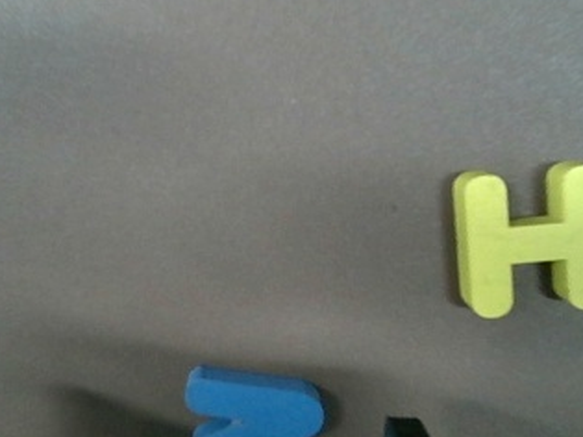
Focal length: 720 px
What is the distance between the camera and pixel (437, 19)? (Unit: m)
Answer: 0.156
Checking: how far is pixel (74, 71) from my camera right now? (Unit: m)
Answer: 0.156
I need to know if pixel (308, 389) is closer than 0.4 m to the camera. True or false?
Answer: True
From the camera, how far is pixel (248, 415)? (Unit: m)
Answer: 0.167
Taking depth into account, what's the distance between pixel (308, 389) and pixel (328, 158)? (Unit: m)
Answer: 0.053
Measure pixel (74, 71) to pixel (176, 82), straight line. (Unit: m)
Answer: 0.023
